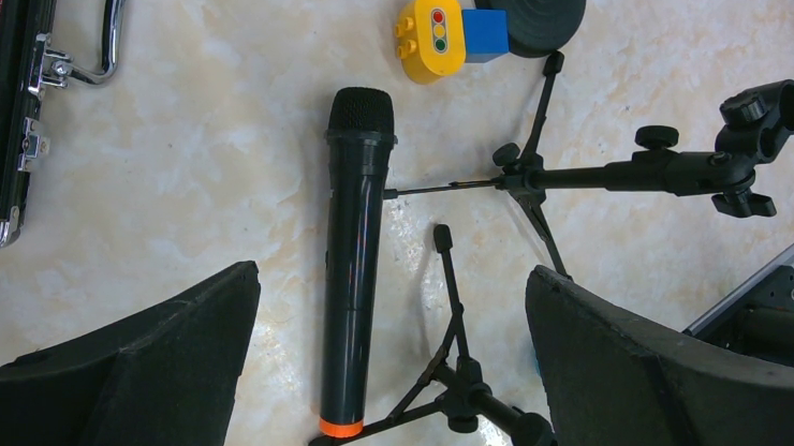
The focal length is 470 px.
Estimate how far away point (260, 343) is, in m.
0.33
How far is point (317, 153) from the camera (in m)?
0.34
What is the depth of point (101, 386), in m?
0.07
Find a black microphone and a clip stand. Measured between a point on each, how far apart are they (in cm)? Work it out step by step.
Black microphone: pixel (358, 134), depth ≈ 29.9 cm
Clip stand: pixel (466, 402), depth ≈ 31.4 cm
Offset across the image ≈ 19.3 cm
Depth offset = 31.4 - 29.9 = 1.5 cm
Total distance = √(offset across the image² + depth offset²) = √(19.3² + 1.5²) = 19.4 cm
